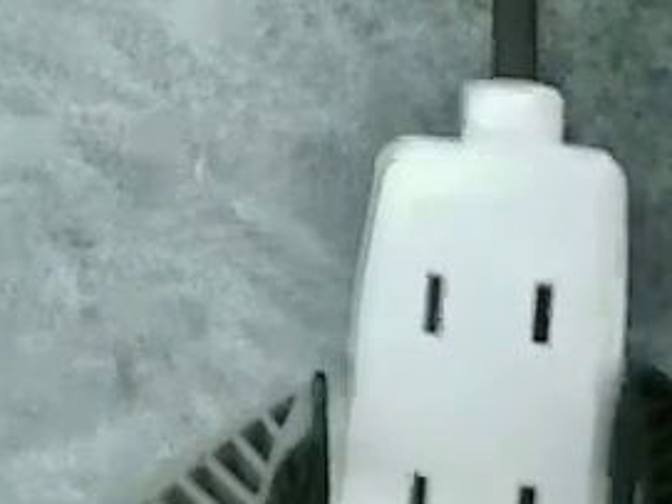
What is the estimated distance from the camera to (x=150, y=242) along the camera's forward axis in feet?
0.50

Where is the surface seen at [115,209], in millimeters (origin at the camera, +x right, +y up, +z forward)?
(-29, 6, 152)

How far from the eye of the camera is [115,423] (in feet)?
0.51

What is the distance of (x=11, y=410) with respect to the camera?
15.8 centimetres

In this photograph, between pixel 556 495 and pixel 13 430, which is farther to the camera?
pixel 13 430

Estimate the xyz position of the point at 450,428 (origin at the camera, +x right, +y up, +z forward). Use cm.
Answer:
(1.2, -1.9, 12.0)

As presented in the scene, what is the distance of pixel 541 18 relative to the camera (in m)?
0.14

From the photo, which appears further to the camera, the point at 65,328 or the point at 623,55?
the point at 65,328

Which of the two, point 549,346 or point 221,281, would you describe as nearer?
point 549,346

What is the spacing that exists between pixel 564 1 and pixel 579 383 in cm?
4.9

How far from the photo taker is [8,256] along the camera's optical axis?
15.6cm

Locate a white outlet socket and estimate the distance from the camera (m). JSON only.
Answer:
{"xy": [484, 378], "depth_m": 0.120}

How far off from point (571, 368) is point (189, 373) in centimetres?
5.6

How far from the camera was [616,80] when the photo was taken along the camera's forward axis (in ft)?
0.44

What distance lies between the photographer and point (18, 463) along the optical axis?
0.519 ft

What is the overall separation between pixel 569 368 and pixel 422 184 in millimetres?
26

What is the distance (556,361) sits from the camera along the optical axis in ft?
0.39
